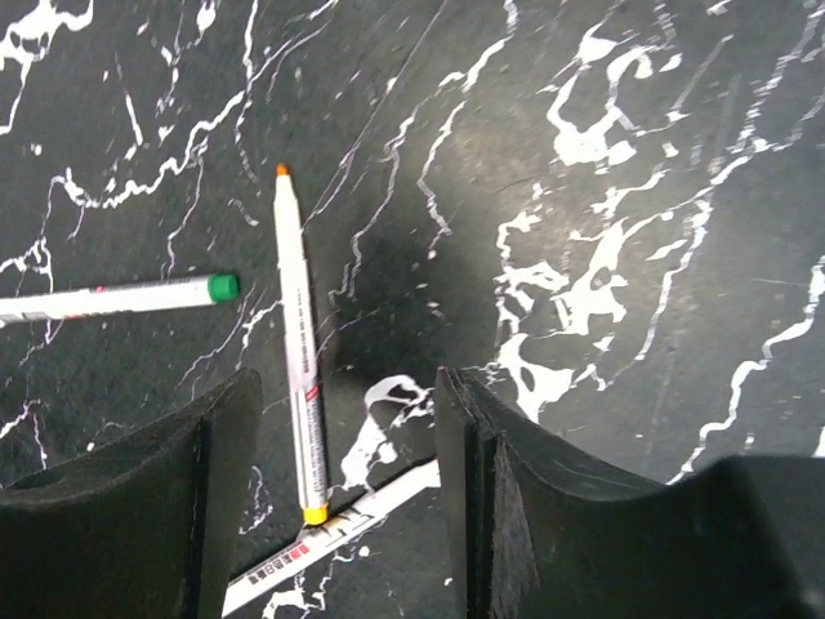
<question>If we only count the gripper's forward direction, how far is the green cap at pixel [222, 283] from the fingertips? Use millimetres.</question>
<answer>55 millimetres</answer>
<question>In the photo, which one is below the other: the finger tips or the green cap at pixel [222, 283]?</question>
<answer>the finger tips</answer>
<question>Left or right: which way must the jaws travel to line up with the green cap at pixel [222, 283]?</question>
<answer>left</answer>
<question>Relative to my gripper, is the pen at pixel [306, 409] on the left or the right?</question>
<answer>left</answer>
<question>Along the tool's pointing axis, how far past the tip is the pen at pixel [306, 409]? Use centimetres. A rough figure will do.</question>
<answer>2 centimetres</answer>
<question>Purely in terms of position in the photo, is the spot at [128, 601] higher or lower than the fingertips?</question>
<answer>lower</answer>
